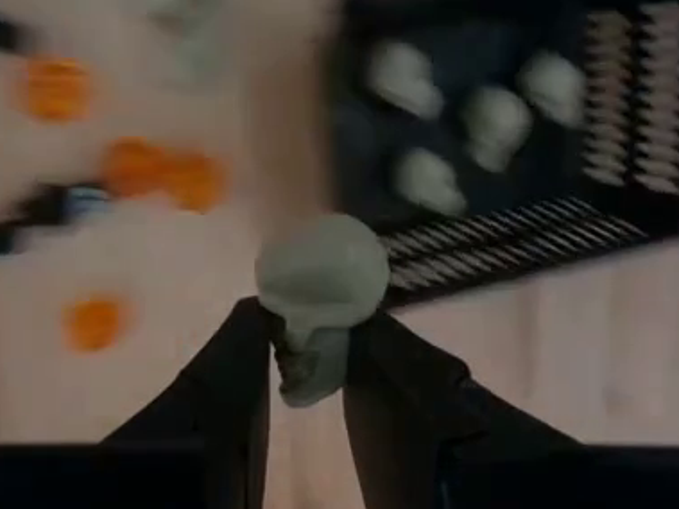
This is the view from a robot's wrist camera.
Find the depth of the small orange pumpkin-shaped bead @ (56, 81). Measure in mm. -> Roughly 209 mm.
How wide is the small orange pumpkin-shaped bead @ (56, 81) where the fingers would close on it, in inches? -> Roughly 0.9 in.
